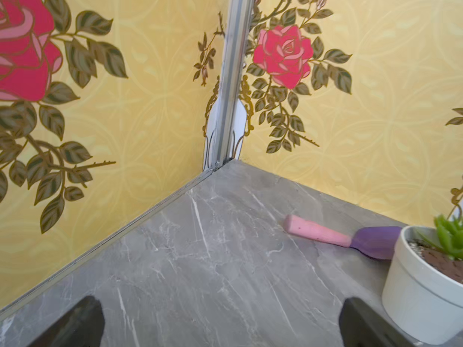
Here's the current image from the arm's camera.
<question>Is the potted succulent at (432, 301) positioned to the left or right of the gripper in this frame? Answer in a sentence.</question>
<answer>The potted succulent at (432, 301) lies to the gripper's right.</answer>
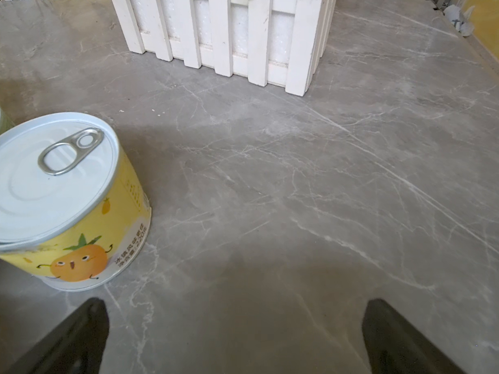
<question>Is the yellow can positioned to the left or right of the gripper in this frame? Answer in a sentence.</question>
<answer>The yellow can lies to the gripper's left.</answer>
